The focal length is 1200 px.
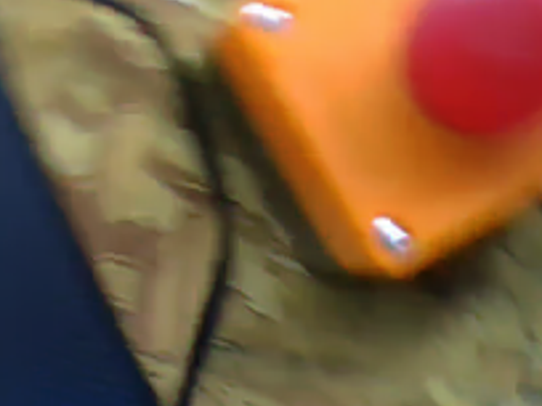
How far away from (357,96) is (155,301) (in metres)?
0.086

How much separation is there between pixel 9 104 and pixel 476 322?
0.496 ft

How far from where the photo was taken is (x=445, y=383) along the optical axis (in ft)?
1.123

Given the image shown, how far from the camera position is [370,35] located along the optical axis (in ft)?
0.910

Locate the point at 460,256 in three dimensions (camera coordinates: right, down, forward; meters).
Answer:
(0.053, 0.015, 0.345)

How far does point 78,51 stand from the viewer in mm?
323

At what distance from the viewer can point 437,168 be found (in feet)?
0.914

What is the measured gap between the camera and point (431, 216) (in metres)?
0.278

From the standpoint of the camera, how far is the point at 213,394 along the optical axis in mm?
327

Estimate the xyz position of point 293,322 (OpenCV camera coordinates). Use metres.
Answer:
(0.006, 0.033, 0.333)

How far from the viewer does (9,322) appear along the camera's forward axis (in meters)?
0.263

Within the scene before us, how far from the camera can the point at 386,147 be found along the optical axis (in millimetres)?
277

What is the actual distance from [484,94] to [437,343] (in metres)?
0.100

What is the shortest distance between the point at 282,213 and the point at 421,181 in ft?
0.211

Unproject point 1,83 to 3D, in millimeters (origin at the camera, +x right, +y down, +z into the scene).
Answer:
(-61, -27, 266)

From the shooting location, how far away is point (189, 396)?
1.068ft

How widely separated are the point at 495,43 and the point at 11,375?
0.417 ft
